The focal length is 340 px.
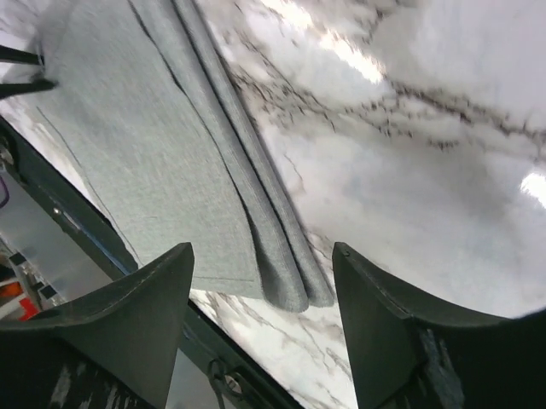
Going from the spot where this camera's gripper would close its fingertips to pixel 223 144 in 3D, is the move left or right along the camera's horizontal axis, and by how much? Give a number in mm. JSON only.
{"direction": "left", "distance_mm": 25}

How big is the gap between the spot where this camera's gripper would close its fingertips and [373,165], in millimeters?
66

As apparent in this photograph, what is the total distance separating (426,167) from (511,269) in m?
0.06

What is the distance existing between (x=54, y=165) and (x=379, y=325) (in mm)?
437

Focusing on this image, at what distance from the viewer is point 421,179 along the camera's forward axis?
14.8 centimetres

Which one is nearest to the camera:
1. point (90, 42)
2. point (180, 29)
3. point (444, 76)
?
point (444, 76)

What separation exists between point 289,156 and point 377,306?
0.375ft

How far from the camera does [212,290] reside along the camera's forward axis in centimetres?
31.5

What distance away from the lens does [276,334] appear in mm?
292

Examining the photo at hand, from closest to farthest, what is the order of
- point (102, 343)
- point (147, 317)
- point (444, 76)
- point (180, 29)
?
point (102, 343), point (147, 317), point (444, 76), point (180, 29)

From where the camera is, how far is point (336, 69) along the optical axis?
145 mm

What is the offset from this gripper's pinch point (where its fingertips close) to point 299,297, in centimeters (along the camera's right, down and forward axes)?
(2.3, 4.5, 8.8)

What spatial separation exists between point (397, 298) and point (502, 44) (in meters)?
0.09

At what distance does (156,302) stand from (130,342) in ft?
0.06

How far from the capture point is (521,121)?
11.7 centimetres

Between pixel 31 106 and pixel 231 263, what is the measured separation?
0.916ft

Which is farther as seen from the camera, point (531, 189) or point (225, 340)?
point (225, 340)

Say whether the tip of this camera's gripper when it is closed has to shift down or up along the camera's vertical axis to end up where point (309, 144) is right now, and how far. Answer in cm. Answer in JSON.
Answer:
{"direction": "up", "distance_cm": 5.1}

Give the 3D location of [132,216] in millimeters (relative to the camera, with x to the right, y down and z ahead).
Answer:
(-146, 11, 341)

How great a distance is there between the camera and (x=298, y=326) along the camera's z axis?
0.27 meters

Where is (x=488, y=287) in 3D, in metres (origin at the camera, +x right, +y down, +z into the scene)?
(0.100, 0.038, 0.155)

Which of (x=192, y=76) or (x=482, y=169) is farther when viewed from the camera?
(x=192, y=76)

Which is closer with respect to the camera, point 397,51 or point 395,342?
point 395,342

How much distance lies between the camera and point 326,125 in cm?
16.2

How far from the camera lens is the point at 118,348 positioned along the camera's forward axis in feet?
0.26

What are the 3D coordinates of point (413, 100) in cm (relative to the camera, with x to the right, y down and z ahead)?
(5.5, -4.3, 13.3)

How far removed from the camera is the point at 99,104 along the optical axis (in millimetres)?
269
